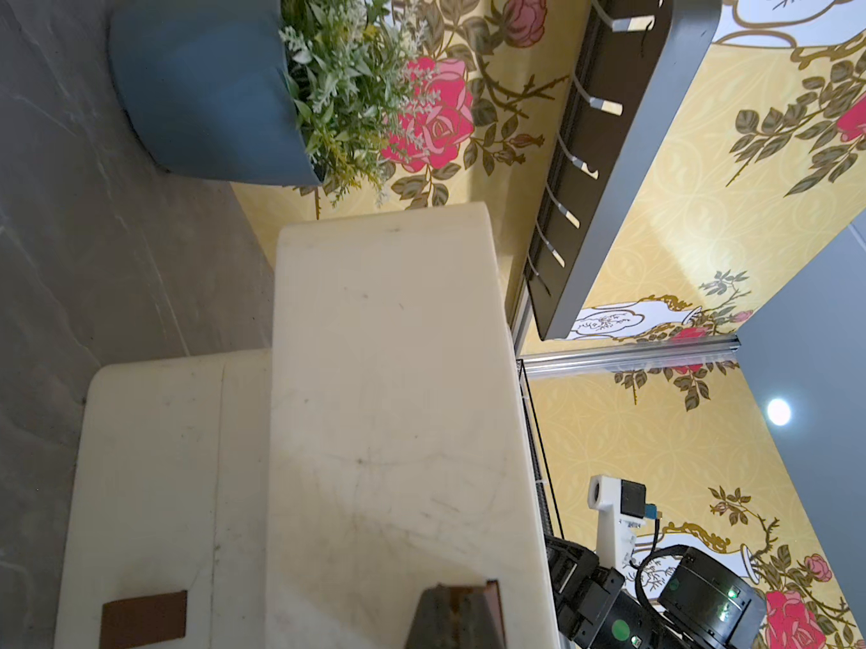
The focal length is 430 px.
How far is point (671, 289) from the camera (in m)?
0.82
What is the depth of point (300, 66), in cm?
27.9
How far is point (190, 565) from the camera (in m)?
0.23
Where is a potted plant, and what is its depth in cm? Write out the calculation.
Pixel: (265, 91)
Opposite edges: (121, 99), (417, 99)
Apparent size = 417 − 121 = 296 px
Physical size ≈ 20.4 cm
Depth = focal length × physical size / apparent size = 430 × 20.4 / 296 = 29.6 cm
